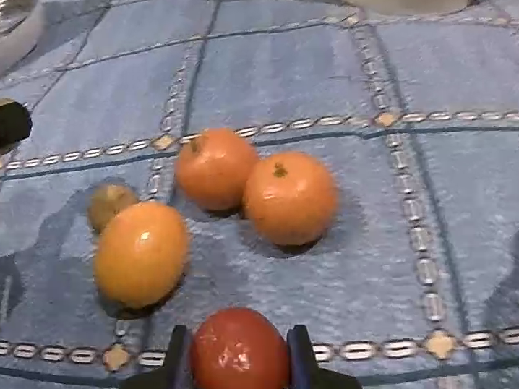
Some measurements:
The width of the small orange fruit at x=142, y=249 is 36 mm.
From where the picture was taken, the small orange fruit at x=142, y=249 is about 167 mm away.
